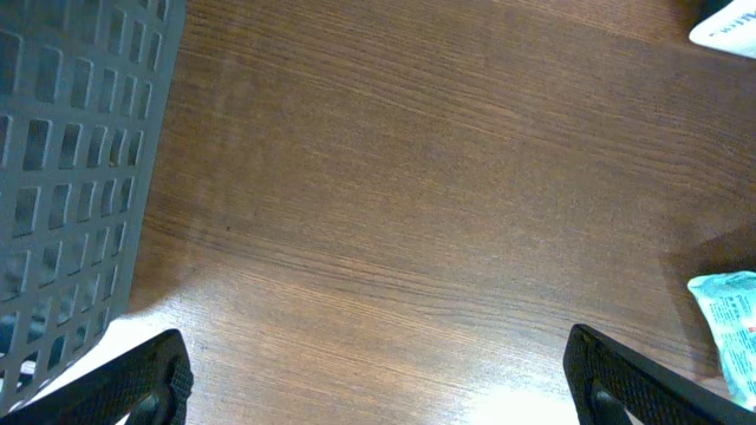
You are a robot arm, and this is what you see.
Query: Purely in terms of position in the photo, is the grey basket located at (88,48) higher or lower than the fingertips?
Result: Higher.
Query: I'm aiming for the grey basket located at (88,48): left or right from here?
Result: Left.
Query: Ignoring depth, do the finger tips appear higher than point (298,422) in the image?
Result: Yes.
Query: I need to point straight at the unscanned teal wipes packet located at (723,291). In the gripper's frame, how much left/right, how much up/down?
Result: 29.0 cm right, then 12.7 cm down.
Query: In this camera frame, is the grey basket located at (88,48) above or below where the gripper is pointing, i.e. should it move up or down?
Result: Up.
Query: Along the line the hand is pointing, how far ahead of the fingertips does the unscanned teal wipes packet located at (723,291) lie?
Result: 18.8 cm.
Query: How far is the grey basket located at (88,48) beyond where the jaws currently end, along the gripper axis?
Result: 16.9 cm.
